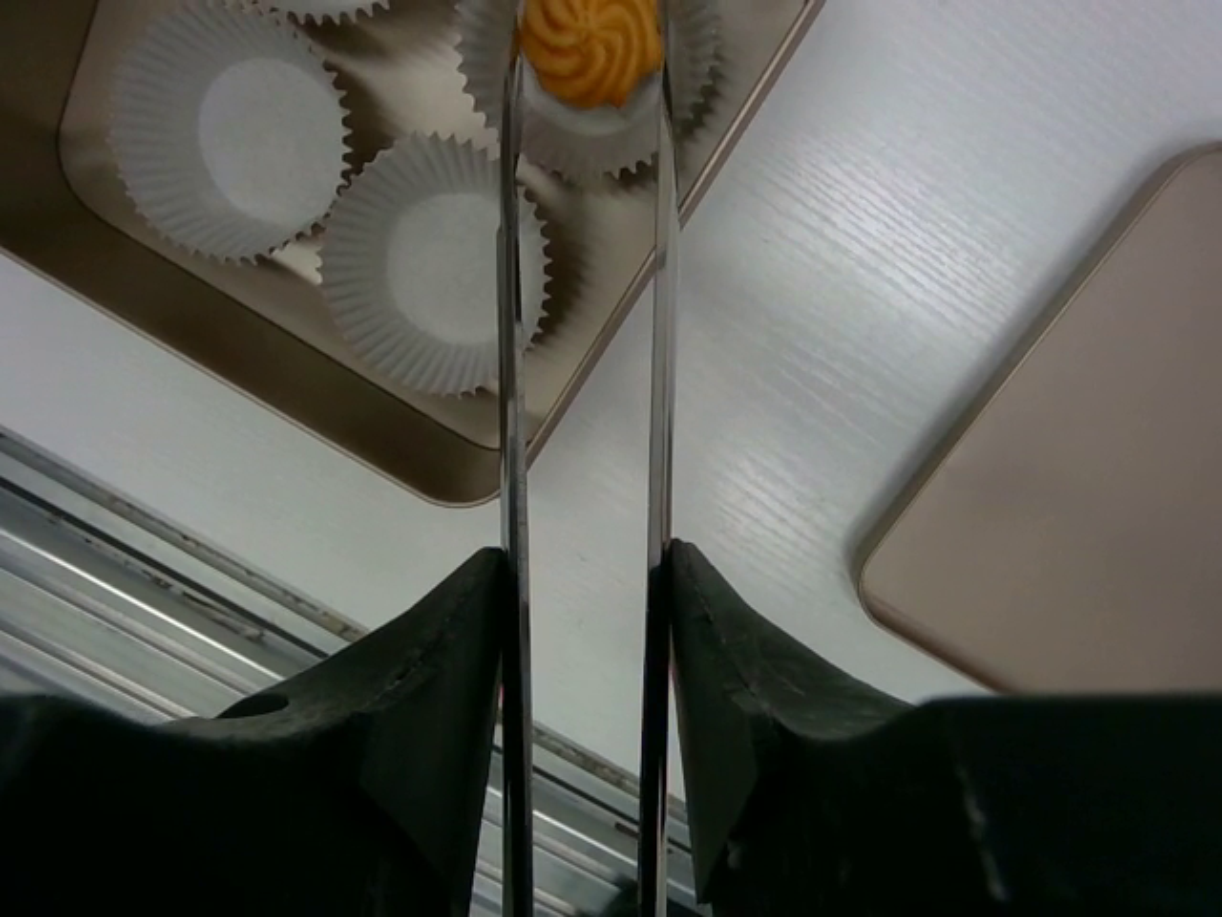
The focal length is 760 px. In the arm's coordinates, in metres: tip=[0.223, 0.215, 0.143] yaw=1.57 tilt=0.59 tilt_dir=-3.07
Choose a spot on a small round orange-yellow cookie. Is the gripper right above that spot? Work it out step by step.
Small round orange-yellow cookie: at (592, 48)
Where the gripper would land: (616, 422)
Gap right in the picture ≈ -0.004 m
Gap up in the picture ≈ 0.111 m
Picture right, in the arm's axes = (cos(yaw), sin(yaw)) = (cos(1.57), sin(1.57)) = (0.001, 1.000)
Picture up, in the arm's axes = (-sin(yaw), cos(yaw)) = (-1.000, 0.001)
Move = gap right * picture right + gap up * picture up = -0.004 * (0.001, 1.000) + 0.111 * (-1.000, 0.001) = (-0.111, -0.004) m
New position = tip + move = (0.223, 0.215) + (-0.111, -0.004) = (0.112, 0.211) m
Distance to move = sqrt((-0.111)^2 + (-0.004)^2) = 0.111 m
Lined up (within 0.02 m)? 0.111 >= 0.02, so no
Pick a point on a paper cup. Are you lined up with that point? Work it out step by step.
Paper cup: at (226, 113)
Where the gripper would land: (616, 422)
Gap right in the picture ≈ -0.116 m
Gap up in the picture ≈ 0.100 m
Picture right, in the arm's axes = (cos(yaw), sin(yaw)) = (cos(1.57), sin(1.57)) = (0.001, 1.000)
Picture up, in the arm's axes = (-sin(yaw), cos(yaw)) = (-1.000, 0.001)
Move = gap right * picture right + gap up * picture up = -0.116 * (0.001, 1.000) + 0.100 * (-1.000, 0.001) = (-0.100, -0.116) m
New position = tip + move = (0.223, 0.215) + (-0.100, -0.116) = (0.123, 0.099) m
Distance to move = sqrt((-0.100)^2 + (-0.116)^2) = 0.153 m
Lined up (within 0.02 m)? 0.153 >= 0.02, so no
